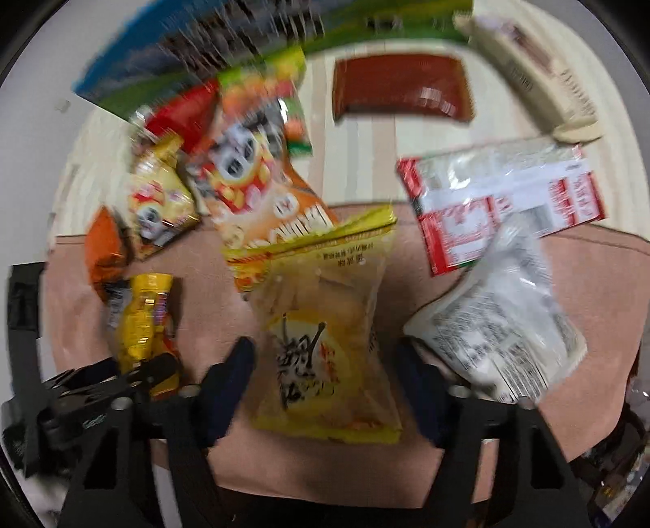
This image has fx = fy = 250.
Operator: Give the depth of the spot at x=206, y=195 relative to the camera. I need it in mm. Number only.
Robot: 151
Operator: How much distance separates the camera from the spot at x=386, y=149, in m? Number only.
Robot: 0.11
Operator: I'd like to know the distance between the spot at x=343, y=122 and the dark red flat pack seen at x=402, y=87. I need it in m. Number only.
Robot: 0.04
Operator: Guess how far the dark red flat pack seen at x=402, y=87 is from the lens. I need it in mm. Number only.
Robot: 110
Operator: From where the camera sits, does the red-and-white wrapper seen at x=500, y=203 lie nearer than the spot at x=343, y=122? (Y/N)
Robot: Y.
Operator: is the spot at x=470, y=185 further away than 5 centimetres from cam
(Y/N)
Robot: Y.
